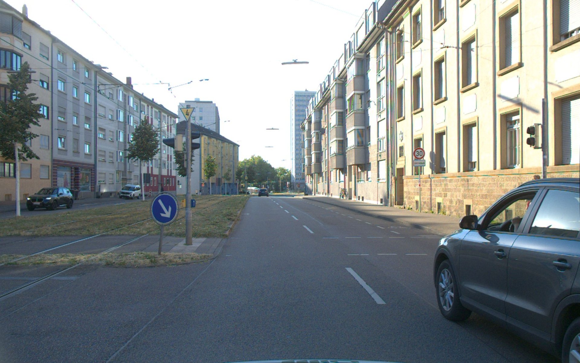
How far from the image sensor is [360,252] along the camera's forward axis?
11721mm

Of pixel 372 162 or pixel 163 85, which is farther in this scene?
pixel 372 162

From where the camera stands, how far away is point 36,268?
8868 mm

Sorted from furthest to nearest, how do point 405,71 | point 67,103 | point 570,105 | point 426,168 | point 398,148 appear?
point 67,103 > point 398,148 > point 405,71 > point 426,168 > point 570,105

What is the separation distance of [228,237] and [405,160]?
1711 cm

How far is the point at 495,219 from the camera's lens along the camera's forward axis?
4.78 meters

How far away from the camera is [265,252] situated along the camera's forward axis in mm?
11747

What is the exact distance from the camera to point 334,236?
1568 cm

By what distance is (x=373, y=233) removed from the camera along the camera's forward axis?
1634cm

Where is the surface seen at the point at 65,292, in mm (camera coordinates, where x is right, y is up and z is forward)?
(-3276, -1555, 6966)

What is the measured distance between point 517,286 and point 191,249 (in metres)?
9.10

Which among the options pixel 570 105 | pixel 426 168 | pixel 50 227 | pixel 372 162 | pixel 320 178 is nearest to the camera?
pixel 570 105

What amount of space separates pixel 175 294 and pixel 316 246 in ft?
20.8

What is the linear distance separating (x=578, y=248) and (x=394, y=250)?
896 centimetres

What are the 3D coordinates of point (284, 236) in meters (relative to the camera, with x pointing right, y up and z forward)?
(-0.34, -1.75, 15.46)

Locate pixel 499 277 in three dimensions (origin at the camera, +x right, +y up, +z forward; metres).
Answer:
(1.91, -0.88, 4.55)

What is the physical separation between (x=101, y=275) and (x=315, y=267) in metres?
3.89

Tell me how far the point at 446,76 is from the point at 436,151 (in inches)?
140

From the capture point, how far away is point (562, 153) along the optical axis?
14.6 metres

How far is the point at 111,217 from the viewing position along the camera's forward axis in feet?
79.1

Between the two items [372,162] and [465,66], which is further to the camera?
[372,162]

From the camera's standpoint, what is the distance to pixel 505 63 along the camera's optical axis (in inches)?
704

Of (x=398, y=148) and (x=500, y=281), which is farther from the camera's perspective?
(x=398, y=148)
